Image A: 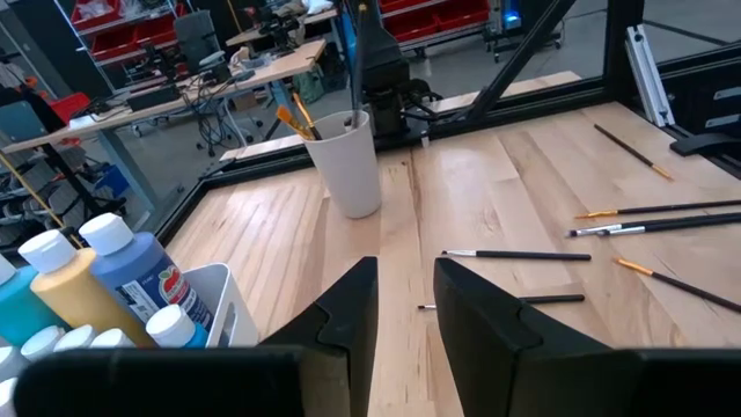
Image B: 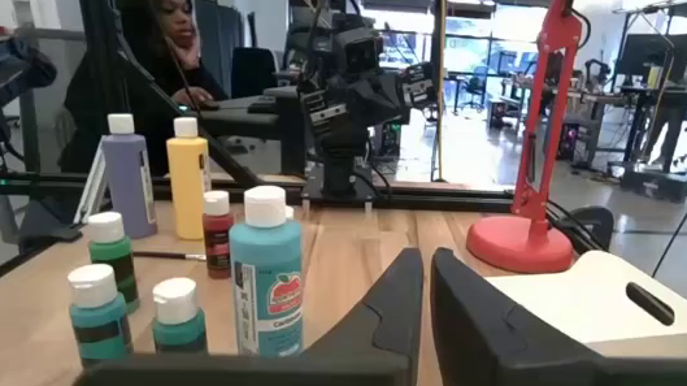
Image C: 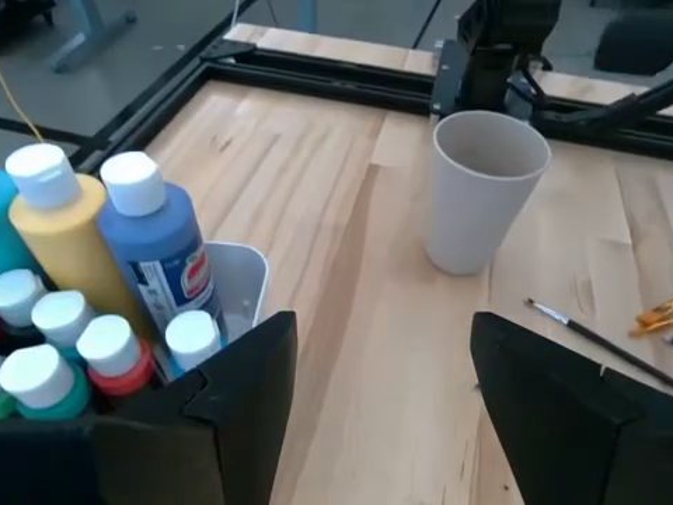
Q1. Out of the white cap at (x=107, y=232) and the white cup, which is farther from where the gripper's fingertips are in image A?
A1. the white cup

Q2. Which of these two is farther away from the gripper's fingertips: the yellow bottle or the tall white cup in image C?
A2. the tall white cup

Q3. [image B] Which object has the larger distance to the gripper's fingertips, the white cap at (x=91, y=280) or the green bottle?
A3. the green bottle

